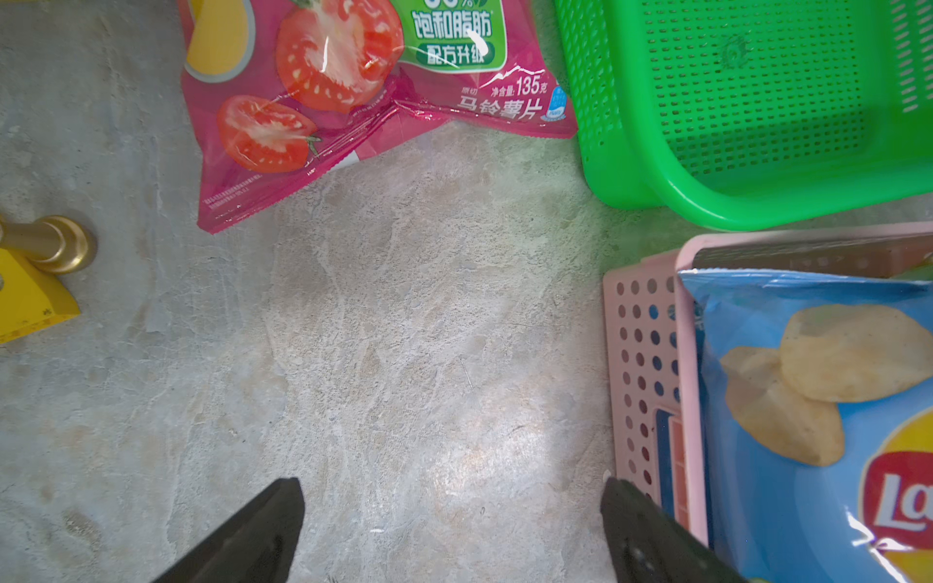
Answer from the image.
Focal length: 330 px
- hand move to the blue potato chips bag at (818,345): right 15.3 centimetres; up 1.2 centimetres; forward 5.3 centimetres
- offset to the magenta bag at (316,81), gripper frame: left 5.9 centimetres; up 10.4 centimetres; forward 10.0 centimetres
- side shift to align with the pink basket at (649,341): right 11.7 centimetres
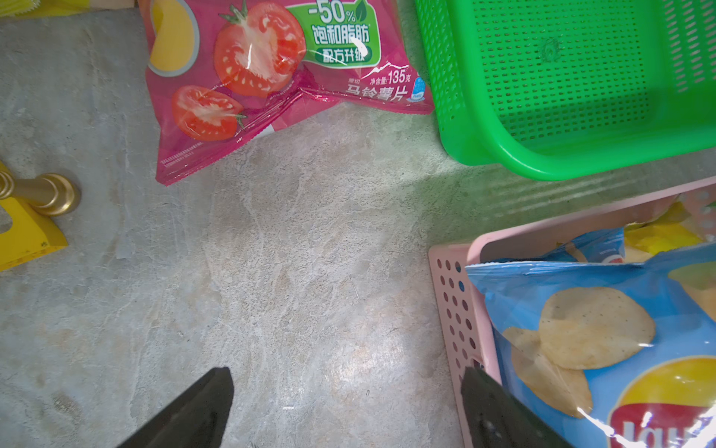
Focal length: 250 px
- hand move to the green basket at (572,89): right 25.9 centimetres; up 9.7 centimetres; forward 26.6 centimetres
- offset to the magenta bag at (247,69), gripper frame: left 5.9 centimetres; up 10.2 centimetres; forward 10.7 centimetres
